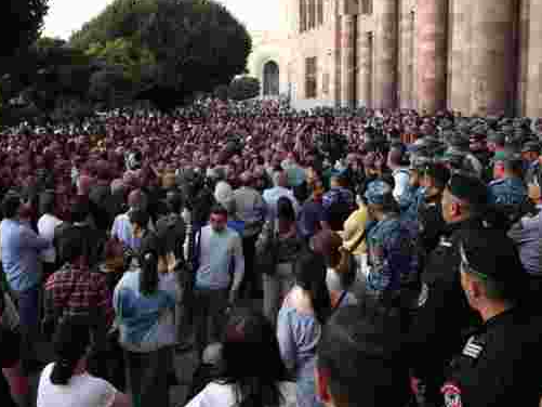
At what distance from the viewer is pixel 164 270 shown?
5.41 m

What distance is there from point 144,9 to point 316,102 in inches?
585

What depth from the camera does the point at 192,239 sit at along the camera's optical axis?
647 centimetres

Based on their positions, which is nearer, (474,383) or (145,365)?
(474,383)

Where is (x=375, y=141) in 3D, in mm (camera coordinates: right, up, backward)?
(2355, 1423, -14021)

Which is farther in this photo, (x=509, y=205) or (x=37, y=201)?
(x=37, y=201)

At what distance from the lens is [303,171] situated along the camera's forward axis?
988 cm

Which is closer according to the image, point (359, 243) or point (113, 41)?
point (359, 243)

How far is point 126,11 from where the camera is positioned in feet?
145

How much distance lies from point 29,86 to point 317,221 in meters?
24.0

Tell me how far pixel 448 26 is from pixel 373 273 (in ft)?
54.1

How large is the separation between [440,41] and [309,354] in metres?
17.3

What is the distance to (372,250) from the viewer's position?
4.56 metres

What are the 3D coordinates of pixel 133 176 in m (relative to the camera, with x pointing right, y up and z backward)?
(-2.15, 0.42, -9.56)

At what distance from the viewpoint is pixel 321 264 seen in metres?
3.83

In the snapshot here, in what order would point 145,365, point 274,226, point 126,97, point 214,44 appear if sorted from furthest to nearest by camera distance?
point 214,44, point 126,97, point 274,226, point 145,365

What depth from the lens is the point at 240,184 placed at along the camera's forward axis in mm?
8760

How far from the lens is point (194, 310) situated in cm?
653

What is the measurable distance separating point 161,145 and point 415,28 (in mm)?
10864

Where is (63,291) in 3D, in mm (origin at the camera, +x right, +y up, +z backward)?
(-1582, -663, -4721)

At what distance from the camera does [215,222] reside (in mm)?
6162

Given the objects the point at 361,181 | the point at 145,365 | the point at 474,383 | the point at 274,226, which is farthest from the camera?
the point at 361,181

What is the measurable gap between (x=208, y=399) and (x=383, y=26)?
25.9 metres
